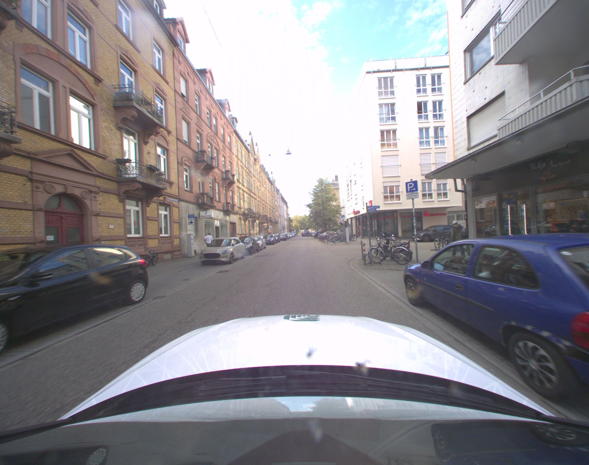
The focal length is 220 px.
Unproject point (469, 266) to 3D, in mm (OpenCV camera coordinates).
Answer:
(2255, 459, 2903)

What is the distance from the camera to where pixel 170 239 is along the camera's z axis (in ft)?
48.0

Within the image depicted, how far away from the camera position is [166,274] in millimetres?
9788

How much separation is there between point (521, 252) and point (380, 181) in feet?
73.8

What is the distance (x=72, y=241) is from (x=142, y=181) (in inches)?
148

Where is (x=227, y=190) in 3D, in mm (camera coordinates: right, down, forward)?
(-8420, -4767, 26072)

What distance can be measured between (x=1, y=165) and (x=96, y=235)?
3.57 meters

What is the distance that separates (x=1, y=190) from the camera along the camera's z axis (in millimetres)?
6555

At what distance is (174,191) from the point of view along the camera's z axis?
50.1 ft

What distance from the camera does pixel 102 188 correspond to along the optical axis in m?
9.71

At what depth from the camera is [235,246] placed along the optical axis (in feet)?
43.5

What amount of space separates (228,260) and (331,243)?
1517 centimetres

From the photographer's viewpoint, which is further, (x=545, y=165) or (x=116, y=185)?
(x=116, y=185)

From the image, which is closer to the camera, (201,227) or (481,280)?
(481,280)

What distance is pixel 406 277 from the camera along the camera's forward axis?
4.76 meters

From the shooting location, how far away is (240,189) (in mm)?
31655

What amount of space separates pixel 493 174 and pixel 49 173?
16.4 meters

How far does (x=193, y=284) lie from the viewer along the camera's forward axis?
24.6 ft

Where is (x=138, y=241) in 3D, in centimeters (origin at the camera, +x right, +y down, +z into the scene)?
(-859, 52, 1183)

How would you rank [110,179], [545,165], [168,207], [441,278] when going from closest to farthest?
[441,278] → [545,165] → [110,179] → [168,207]

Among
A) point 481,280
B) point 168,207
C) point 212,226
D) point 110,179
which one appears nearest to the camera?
point 481,280

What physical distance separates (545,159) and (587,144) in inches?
41.5

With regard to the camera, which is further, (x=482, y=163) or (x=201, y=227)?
(x=201, y=227)
